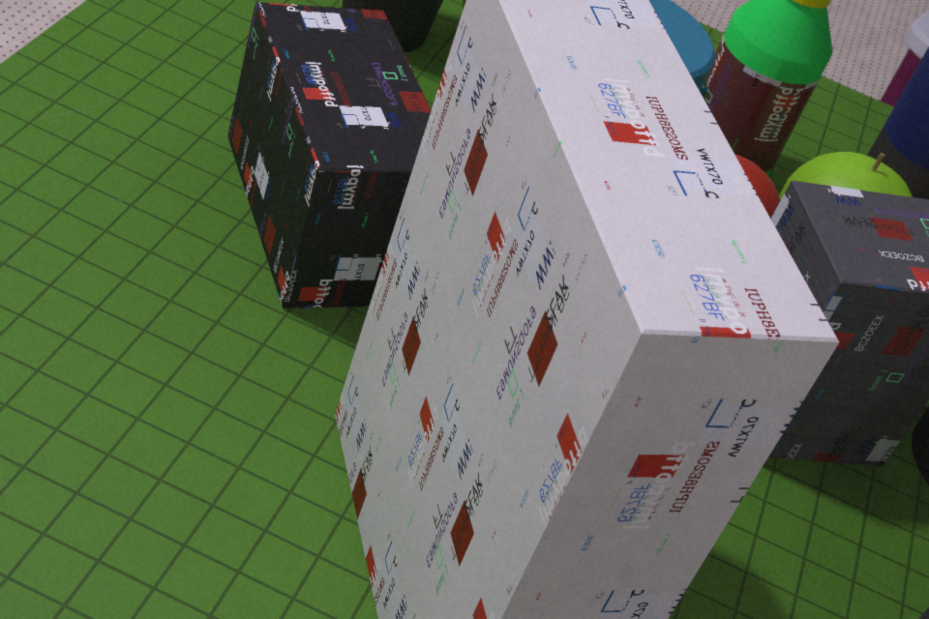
The nearer to the camera, of the box at (325, 146) and the surface at (489, 548), is the surface at (489, 548).
distance from the surface at (431, 214) to the box at (325, 146) is roughly 120 millimeters
Between the surface at (194, 474) and the surface at (856, 147), the one that comes first in depth is the surface at (194, 474).
Of the surface at (794, 185) and the surface at (431, 214), the more remote from the camera is the surface at (794, 185).
The Euclidean distance from the surface at (489, 548) to the surface at (722, 9) measures 2484 millimeters.
The segment joining the surface at (794, 185) and the surface at (856, 147) has a length of 279 millimeters.
The range from the camera to the surface at (722, 9) is 2781 millimeters.
The segment joining the surface at (622, 290) and the surface at (194, 474) has a length of 258 millimeters.
